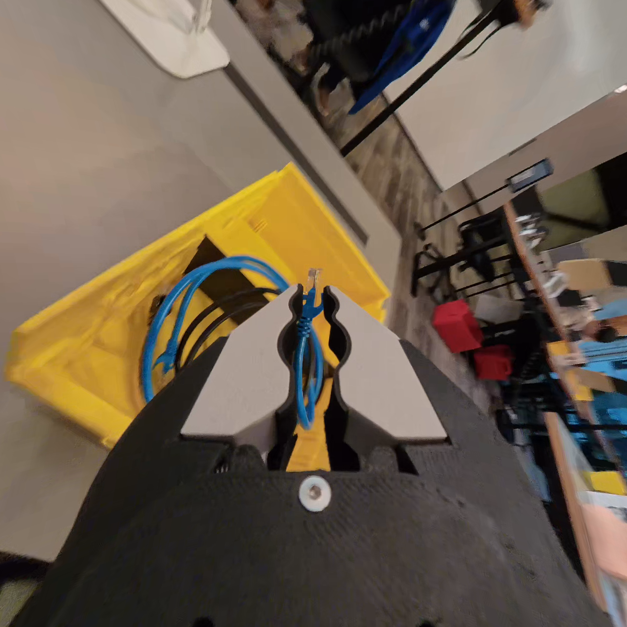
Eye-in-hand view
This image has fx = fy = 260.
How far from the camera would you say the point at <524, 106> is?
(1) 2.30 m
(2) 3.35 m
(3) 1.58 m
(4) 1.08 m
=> 2
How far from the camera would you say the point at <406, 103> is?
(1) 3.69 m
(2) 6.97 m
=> 1
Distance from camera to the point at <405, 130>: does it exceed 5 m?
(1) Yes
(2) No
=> 2
